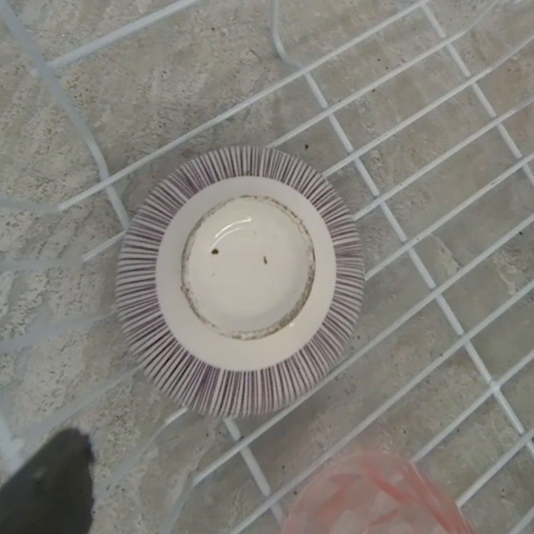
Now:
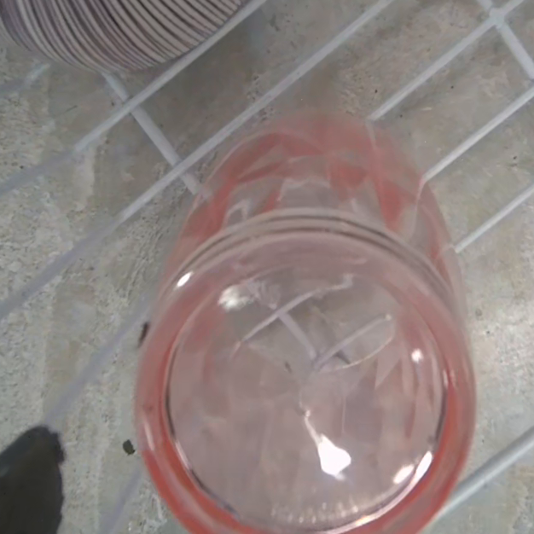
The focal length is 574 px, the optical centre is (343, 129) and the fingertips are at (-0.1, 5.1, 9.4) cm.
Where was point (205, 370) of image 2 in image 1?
out of view
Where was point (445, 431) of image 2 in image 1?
out of view
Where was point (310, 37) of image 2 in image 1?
[364, 391]
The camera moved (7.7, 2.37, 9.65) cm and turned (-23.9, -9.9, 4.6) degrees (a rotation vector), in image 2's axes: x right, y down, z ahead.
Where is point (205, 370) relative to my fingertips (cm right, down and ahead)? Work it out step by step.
Same point in image 1: out of view, so can't triangulate
Depth ≈ 10.3 cm
Right of the camera ≈ -2.5 cm
Down from the camera ≈ 4.0 cm
Offset = (right, down, depth) - fingertips = (-2.5, 4.0, 10.3) - (-0.1, 5.1, 9.4) = (-2.4, -1.1, 0.9) cm
Between the fingers? maybe
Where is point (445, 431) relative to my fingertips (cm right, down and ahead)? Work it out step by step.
Same point in image 1: out of view, so can't triangulate
Depth ≈ 10.6 cm
Right of the camera ≈ 1.9 cm
Down from the camera ≈ 5.2 cm
Offset = (right, down, depth) - fingertips = (1.9, 5.2, 10.6) - (-0.1, 5.1, 9.4) = (2.0, 0.1, 1.2) cm
Between the fingers? maybe
